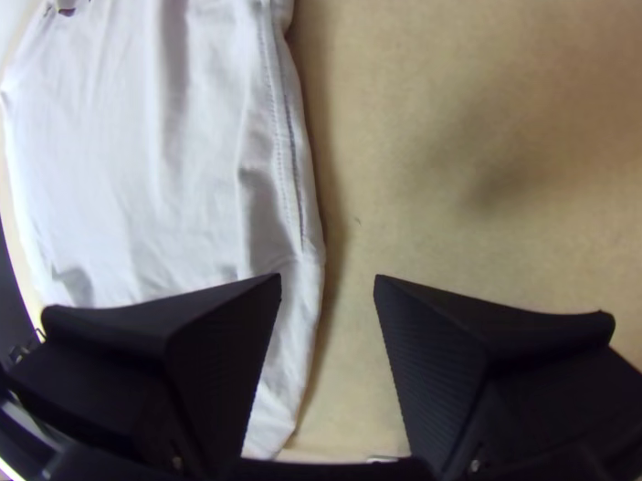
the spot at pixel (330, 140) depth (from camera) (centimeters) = 13.9
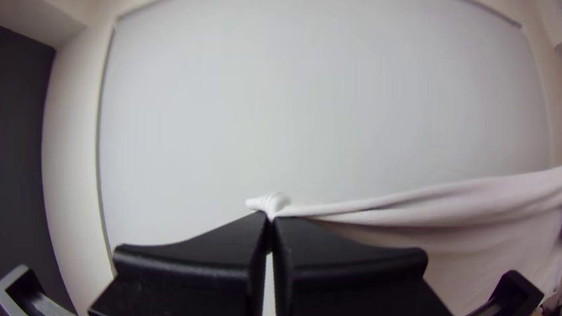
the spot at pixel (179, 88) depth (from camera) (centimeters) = 46.3
